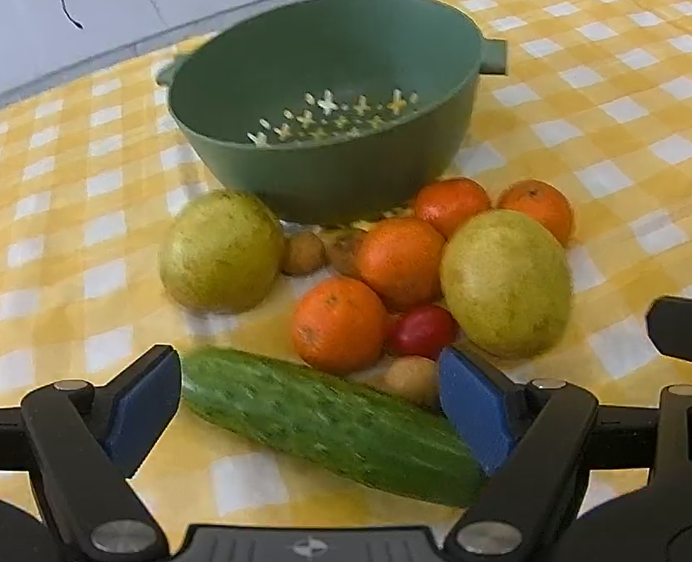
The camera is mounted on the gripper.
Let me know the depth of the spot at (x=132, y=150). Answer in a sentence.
The spot at (x=132, y=150) appears at a camera distance of 0.466 m.
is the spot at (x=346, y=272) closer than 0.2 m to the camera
no
